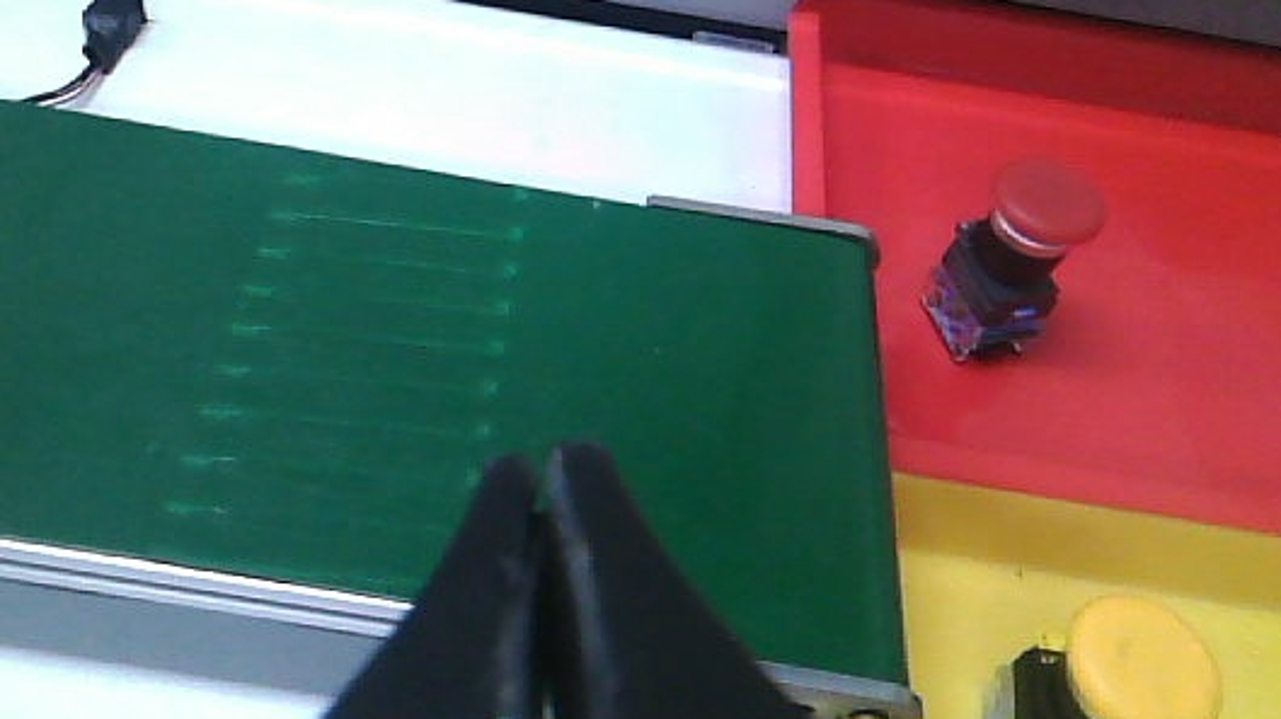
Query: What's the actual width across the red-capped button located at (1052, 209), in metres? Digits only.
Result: 0.035
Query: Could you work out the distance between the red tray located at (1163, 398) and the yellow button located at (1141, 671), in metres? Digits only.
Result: 0.169
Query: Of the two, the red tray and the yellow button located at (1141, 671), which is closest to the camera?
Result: yellow button
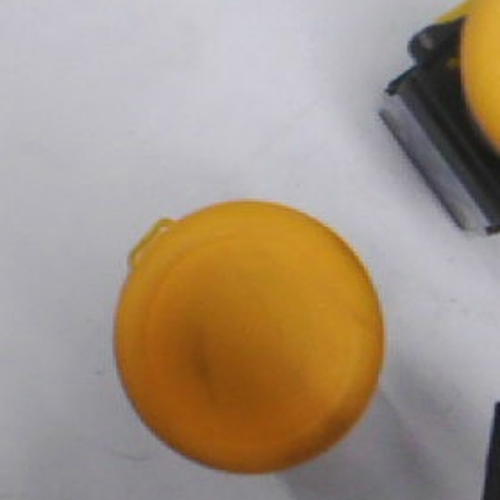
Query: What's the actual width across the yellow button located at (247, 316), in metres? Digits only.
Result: 0.038
